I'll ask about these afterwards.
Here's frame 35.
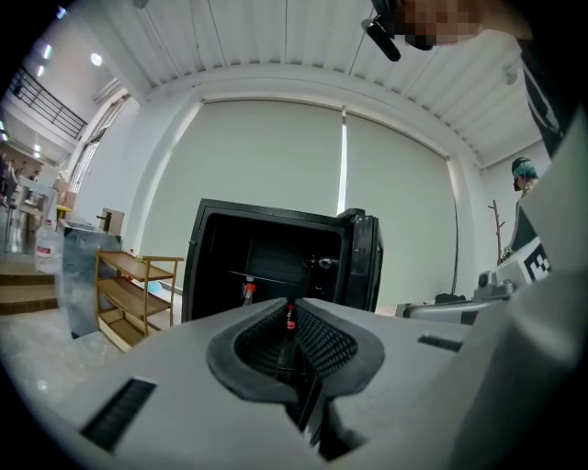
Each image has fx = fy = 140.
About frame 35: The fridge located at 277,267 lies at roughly 23 in from the camera.
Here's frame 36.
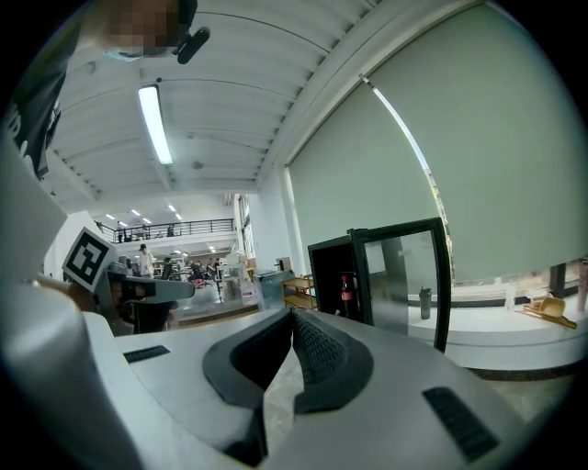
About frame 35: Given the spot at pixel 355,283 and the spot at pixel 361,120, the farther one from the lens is the spot at pixel 361,120.
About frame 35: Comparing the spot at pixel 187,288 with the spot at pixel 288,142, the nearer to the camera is the spot at pixel 187,288.
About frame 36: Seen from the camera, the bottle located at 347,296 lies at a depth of 27 in.
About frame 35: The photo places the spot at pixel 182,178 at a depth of 43 in.
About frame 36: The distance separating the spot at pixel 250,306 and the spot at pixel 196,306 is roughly 54 in.
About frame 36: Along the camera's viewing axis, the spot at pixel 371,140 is 43 in out.
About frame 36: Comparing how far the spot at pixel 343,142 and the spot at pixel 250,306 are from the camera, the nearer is the spot at pixel 343,142.
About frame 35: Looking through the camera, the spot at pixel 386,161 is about 49 in away.
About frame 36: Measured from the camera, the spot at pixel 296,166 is 88 in away.
